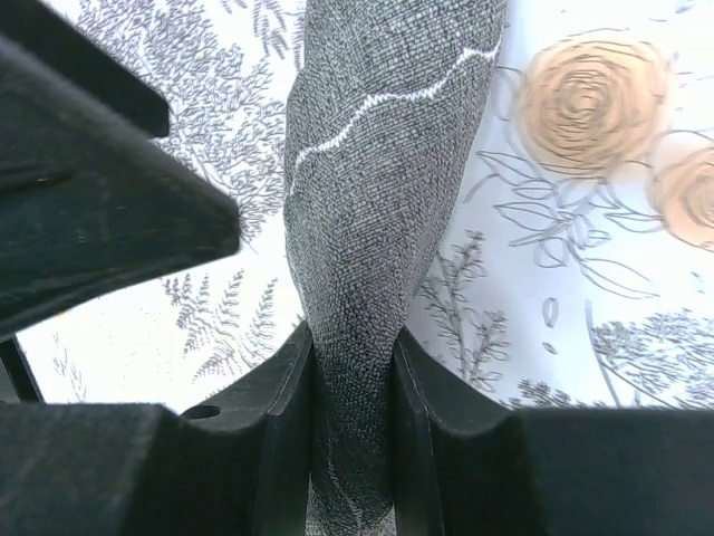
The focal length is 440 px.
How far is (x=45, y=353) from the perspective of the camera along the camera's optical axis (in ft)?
0.917

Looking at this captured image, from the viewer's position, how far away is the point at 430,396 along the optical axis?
0.083 metres

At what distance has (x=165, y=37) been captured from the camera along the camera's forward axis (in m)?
0.188

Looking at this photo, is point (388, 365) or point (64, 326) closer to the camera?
point (388, 365)

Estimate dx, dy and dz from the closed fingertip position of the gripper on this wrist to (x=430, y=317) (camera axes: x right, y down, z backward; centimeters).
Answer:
(2.6, -0.4, 0.0)

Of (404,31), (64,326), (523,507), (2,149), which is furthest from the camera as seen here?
(64,326)

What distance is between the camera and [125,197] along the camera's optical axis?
0.074 m

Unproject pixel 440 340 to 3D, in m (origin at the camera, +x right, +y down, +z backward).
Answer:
(0.028, 0.023, -0.149)

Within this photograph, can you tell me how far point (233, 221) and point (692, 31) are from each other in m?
0.118

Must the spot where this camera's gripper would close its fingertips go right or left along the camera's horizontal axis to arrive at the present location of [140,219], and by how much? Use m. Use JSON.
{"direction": "left", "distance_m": 0.037}

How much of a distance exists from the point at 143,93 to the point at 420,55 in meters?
0.092

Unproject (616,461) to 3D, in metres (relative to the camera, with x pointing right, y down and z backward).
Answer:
(0.019, 0.014, -0.032)

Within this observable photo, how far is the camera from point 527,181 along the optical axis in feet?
0.421

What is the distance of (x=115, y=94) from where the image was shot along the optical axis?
131mm

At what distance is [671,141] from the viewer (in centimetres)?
11.1

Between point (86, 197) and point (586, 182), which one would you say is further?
point (586, 182)

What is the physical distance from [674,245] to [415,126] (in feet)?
0.251

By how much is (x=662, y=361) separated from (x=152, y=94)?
171mm

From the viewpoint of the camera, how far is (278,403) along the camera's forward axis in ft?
0.258

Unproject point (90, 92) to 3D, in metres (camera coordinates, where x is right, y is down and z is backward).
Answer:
(-0.078, -0.053, -0.127)

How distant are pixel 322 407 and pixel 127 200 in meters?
0.069

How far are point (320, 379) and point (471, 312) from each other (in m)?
0.056

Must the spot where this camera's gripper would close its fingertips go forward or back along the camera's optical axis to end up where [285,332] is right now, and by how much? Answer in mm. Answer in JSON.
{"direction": "forward", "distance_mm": 32}

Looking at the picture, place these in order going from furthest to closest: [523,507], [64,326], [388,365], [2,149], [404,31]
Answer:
[64,326], [388,365], [404,31], [2,149], [523,507]

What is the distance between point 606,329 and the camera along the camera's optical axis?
4.89 inches

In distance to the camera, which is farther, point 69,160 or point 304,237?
point 304,237

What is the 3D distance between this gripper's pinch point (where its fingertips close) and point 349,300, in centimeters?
4.6
